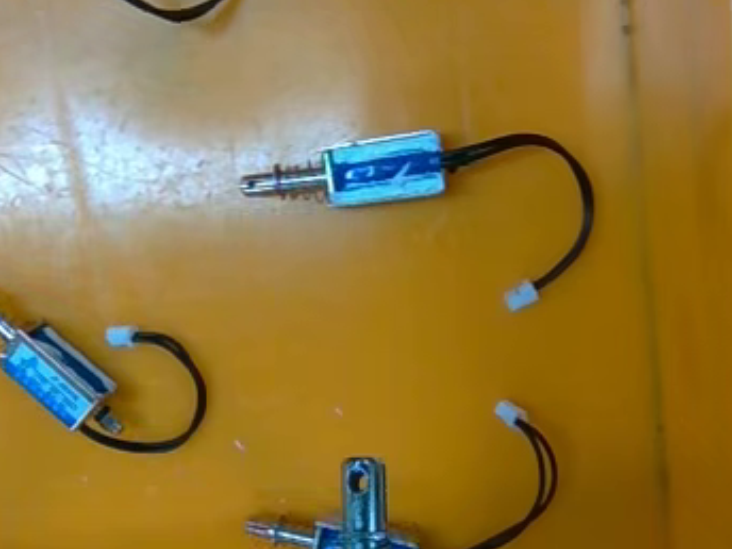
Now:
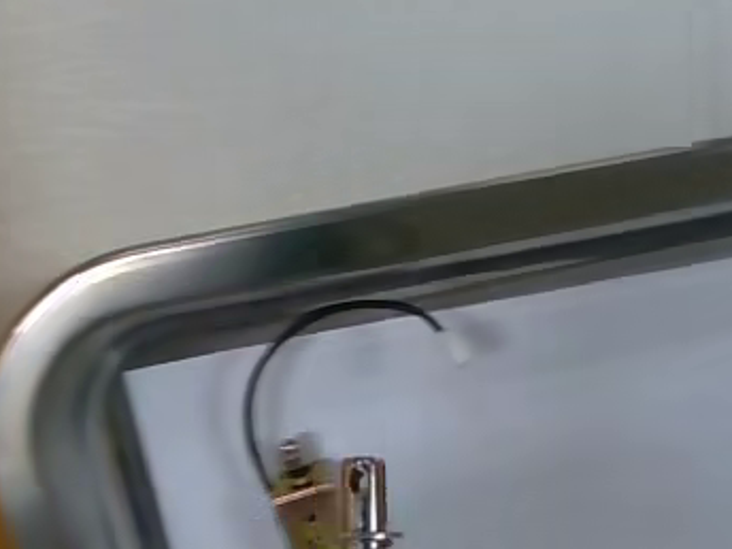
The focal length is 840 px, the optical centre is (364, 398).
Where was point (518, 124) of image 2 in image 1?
out of view
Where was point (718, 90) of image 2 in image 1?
out of view
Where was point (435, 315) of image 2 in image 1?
out of view
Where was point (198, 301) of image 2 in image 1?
out of view
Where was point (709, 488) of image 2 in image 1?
out of view
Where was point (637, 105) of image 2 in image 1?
out of view
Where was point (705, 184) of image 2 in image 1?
out of view
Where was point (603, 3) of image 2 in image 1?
out of view
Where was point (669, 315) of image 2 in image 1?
out of view
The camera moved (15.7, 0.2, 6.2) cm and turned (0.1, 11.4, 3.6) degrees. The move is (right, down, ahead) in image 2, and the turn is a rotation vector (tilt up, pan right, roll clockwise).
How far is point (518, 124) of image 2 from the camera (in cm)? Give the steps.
Same point in image 1: out of view, so can't triangulate
Depth ≈ 18.4 cm
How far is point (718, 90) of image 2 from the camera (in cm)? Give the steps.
Same point in image 1: out of view, so can't triangulate
Depth ≈ 18.7 cm
